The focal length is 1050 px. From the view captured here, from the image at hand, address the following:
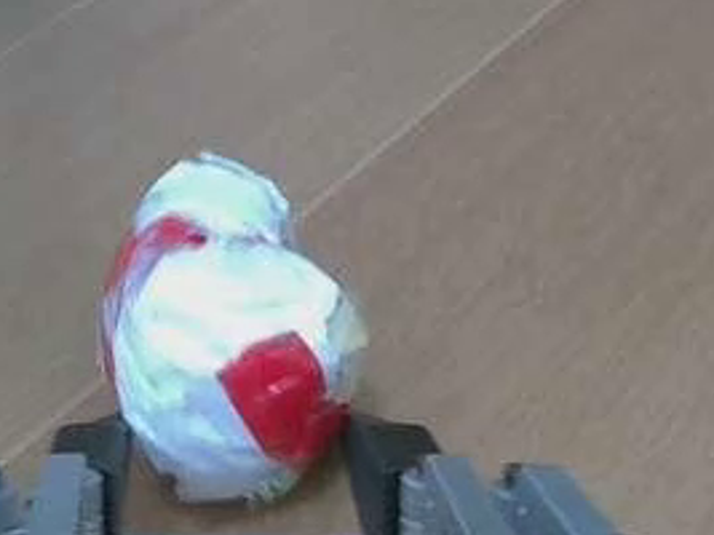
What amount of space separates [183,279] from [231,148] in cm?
11.5

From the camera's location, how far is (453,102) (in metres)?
0.314

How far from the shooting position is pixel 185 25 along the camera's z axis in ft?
1.165

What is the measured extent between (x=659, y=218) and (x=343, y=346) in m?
0.109

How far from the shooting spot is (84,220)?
29.2cm

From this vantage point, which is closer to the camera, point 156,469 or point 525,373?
point 156,469

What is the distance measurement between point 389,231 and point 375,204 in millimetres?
11

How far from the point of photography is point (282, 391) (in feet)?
0.648

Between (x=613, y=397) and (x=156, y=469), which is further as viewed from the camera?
(x=613, y=397)

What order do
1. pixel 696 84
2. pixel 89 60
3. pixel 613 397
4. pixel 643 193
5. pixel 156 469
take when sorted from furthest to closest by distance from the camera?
pixel 89 60, pixel 696 84, pixel 643 193, pixel 613 397, pixel 156 469

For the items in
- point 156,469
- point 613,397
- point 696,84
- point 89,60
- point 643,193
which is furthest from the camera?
point 89,60

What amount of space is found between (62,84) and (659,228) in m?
0.190

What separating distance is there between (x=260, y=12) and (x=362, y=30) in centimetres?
3.8

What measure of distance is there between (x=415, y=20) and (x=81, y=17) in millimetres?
119

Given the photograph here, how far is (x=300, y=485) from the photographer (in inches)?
8.81

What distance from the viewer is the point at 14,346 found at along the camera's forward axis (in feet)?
0.855

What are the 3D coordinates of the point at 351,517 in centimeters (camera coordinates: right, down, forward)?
(-0.2, 5.0, 21.6)

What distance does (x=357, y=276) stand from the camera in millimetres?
270

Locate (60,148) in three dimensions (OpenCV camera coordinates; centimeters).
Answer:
(-9.2, -3.7, 31.5)

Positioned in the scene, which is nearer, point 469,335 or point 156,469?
point 156,469

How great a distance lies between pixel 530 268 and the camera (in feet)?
0.881

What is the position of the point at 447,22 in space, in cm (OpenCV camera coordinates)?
(2.9, -7.9, 34.2)

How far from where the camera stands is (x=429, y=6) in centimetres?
34.9
